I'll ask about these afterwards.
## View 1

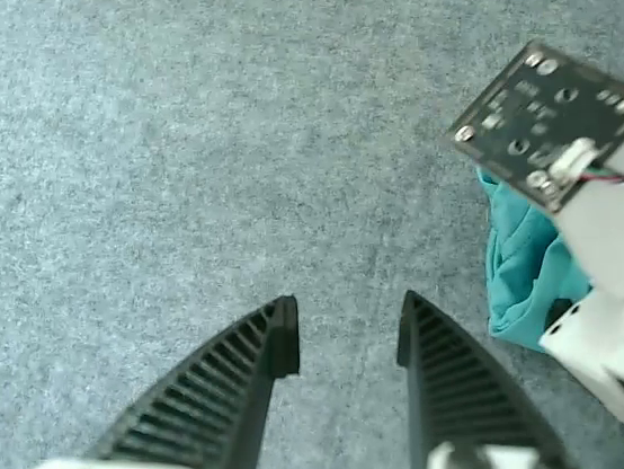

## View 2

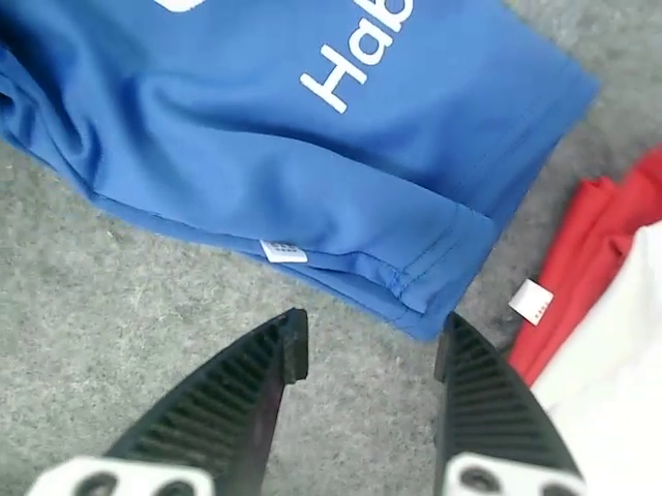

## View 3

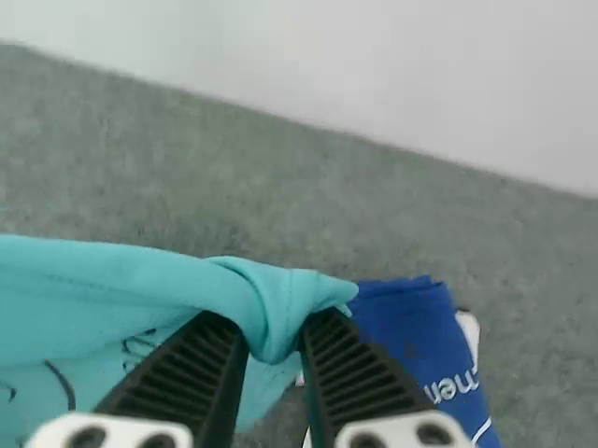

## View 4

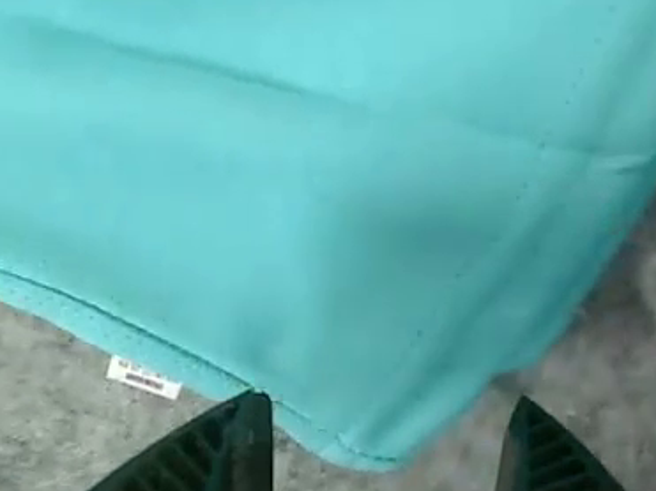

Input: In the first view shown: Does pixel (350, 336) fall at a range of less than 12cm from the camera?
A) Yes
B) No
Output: B
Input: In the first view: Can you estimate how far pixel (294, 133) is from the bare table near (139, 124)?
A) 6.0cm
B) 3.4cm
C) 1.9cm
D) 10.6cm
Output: D
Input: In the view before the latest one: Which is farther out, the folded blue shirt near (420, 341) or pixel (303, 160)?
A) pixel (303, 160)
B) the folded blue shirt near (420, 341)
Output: A
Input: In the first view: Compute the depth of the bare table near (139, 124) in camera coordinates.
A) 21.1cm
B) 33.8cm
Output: B
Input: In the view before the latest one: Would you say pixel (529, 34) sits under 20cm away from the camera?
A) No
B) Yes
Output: A
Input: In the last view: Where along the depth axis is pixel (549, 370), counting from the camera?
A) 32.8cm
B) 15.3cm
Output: B
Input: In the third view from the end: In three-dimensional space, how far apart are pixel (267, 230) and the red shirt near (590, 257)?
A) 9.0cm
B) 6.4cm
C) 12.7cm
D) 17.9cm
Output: C
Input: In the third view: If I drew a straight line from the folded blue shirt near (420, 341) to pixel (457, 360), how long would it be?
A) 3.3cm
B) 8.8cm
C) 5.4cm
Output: A
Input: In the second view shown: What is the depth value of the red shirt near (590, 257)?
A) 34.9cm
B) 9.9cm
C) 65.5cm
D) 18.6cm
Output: D
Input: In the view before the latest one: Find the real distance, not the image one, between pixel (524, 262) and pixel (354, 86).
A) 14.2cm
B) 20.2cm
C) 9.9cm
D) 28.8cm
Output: D
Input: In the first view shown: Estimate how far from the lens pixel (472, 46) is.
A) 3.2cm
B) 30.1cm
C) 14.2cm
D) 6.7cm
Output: B
